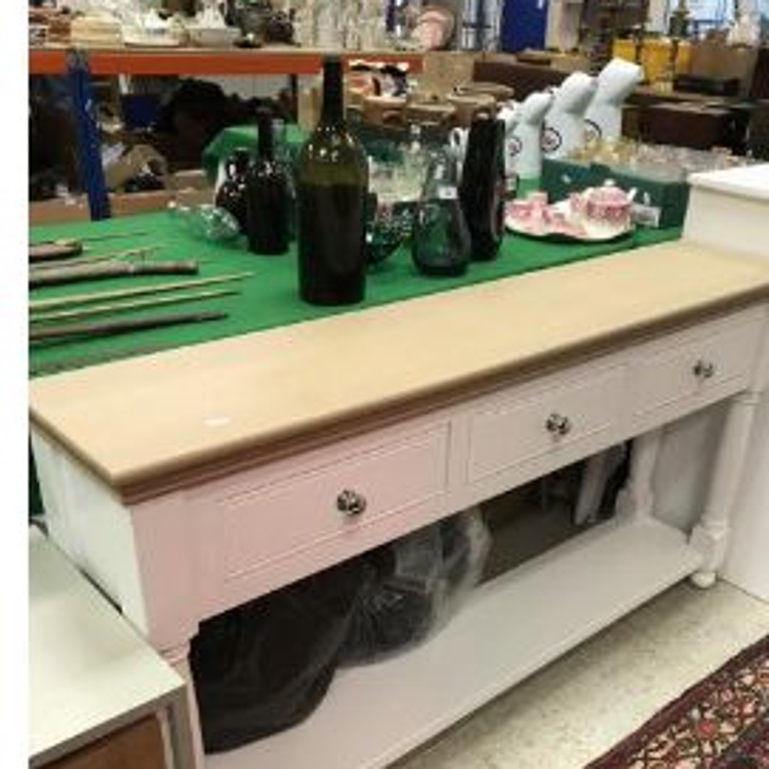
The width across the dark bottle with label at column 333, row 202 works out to 9.1 cm.
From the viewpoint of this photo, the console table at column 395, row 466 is 148.4 cm away.
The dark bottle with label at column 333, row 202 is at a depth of 156.9 cm.
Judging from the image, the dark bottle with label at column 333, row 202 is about 34.4 cm long.
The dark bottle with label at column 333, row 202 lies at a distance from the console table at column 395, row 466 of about 38.6 cm.
